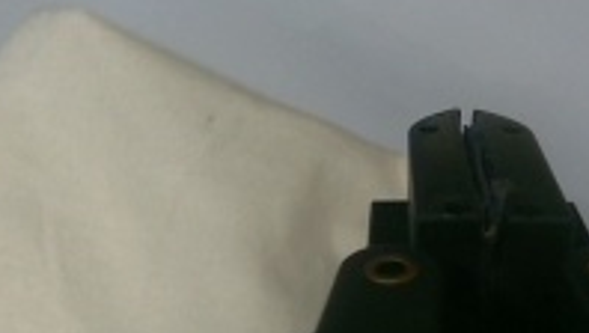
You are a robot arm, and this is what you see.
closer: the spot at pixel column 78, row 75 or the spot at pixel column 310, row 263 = the spot at pixel column 310, row 263
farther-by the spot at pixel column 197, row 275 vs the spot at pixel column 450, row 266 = 7.9 cm
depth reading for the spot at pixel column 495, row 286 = 7.8 cm
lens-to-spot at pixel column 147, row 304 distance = 15.6 cm
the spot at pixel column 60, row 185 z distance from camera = 17.4 cm
